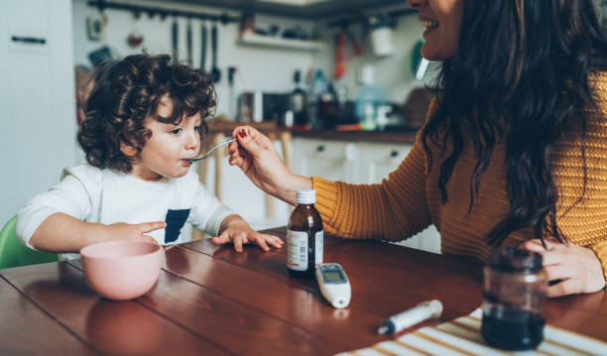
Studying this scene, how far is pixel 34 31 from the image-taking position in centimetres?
231

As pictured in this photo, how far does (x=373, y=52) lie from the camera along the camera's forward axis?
3.58 m

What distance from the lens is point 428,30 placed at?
42.7 inches

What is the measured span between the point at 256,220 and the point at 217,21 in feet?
4.62

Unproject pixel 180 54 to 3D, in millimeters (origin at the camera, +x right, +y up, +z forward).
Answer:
(-796, 799, 3303)

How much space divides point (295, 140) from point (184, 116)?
1966mm

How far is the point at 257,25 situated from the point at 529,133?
3118 millimetres

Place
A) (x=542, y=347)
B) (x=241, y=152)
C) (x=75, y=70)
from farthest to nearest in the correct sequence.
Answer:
(x=75, y=70) > (x=241, y=152) > (x=542, y=347)

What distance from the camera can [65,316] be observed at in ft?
2.30

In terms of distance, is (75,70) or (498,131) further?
(75,70)

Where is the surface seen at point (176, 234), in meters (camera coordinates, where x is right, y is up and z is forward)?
(-0.37, -0.16, 1.47)

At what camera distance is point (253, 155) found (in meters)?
1.23

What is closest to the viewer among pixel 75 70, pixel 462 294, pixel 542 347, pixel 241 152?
pixel 542 347

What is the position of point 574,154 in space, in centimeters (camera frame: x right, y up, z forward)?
(49, 4, 92)

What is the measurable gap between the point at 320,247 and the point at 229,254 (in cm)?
24

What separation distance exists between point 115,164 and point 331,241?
64 cm

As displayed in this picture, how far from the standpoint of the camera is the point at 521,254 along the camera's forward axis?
621 millimetres

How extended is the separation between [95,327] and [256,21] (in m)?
3.36

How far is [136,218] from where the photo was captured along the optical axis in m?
1.41

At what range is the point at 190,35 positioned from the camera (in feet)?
11.1

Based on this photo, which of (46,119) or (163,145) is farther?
(46,119)

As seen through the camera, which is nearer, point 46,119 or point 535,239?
point 535,239

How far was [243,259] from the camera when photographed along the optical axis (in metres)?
1.00
